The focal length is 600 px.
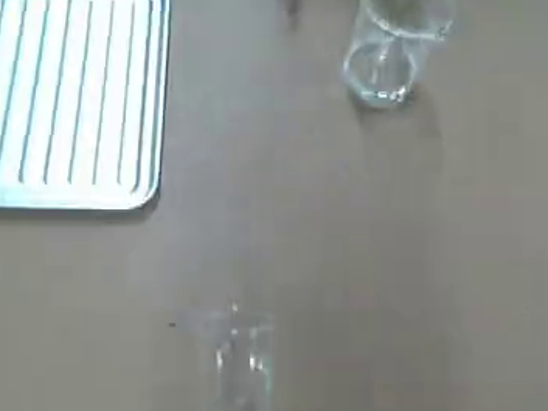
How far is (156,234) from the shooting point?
1.630 feet

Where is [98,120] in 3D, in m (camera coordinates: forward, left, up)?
(0.535, 0.153, 0.073)

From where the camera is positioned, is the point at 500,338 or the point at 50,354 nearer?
the point at 50,354

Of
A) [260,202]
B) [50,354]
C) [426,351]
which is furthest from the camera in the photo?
[260,202]

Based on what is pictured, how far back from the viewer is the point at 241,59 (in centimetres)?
58.6

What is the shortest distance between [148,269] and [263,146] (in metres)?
0.15

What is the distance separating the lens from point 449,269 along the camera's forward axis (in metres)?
0.51

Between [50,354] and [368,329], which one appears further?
[368,329]

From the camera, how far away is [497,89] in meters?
0.60

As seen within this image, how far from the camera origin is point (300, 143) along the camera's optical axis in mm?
551

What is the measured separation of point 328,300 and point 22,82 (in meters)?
0.33

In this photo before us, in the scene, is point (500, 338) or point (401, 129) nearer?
point (500, 338)

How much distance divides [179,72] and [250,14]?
9.9 cm

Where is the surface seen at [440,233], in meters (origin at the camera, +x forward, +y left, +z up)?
(0.524, -0.144, -0.025)

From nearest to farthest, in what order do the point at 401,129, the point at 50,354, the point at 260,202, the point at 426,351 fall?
1. the point at 50,354
2. the point at 426,351
3. the point at 260,202
4. the point at 401,129

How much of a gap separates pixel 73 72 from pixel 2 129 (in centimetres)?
8.3

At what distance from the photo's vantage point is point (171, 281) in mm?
480

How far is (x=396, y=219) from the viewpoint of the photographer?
52.5cm

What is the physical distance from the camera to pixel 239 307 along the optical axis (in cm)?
47.6

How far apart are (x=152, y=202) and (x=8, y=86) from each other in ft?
0.56

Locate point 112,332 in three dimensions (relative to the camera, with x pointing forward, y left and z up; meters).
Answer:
(0.456, 0.124, -0.098)

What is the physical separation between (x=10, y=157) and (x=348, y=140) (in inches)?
11.53

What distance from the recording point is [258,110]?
56.2 cm
